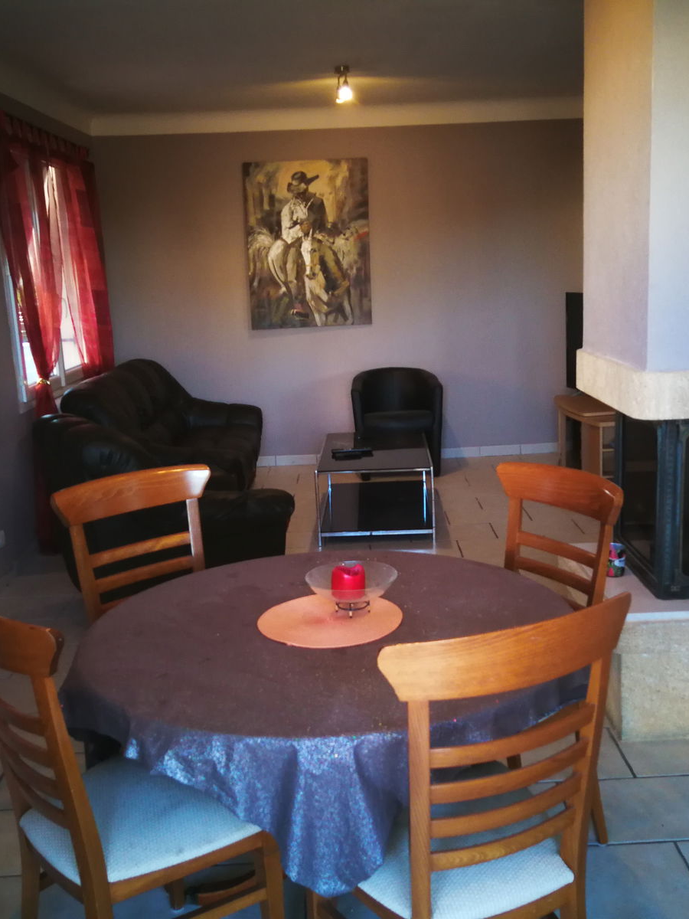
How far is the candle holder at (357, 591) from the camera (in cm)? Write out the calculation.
Edges: (305, 577), (397, 577)
Real size: about 19.8 cm
Size in pixels = 397 - 305 = 92 px
Focal length: about 960 px
Depth = focal length * real size / size in pixels = 960 * 19.8 / 92 = 206.6 cm
